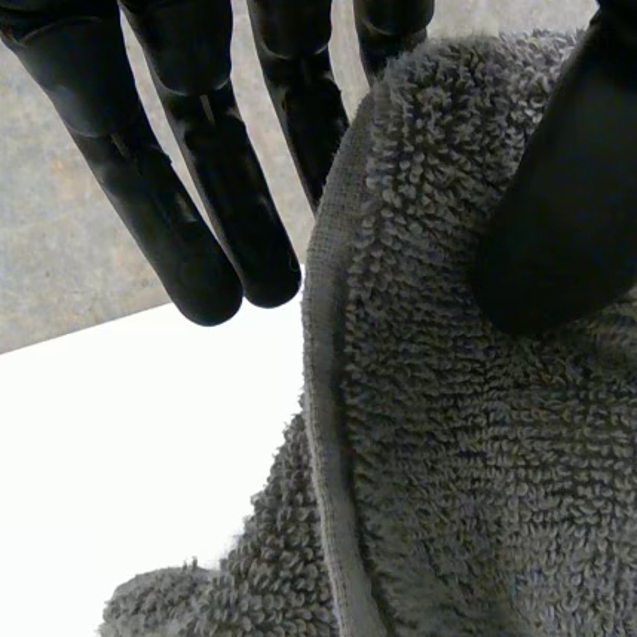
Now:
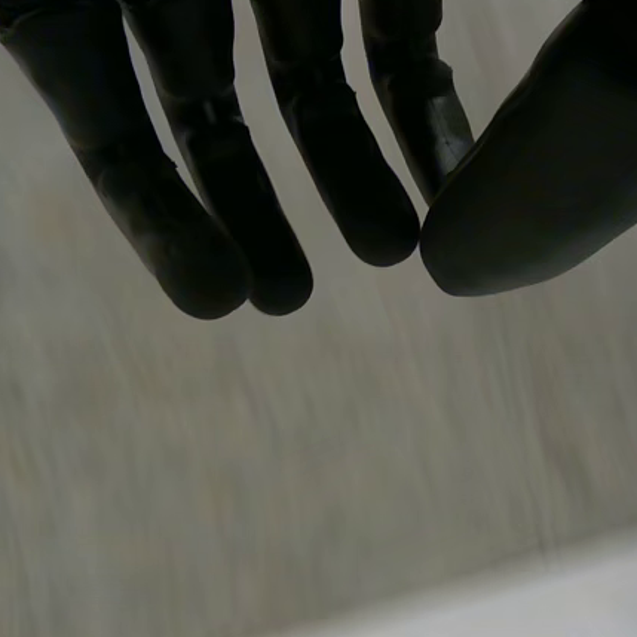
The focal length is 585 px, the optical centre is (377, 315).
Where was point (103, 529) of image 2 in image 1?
out of view
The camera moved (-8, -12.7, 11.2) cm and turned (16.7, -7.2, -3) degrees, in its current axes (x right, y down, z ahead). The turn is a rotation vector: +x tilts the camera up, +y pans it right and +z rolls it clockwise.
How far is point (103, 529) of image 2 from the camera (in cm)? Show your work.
In image 1: out of view, so can't triangulate
Depth ≈ 51.0 cm
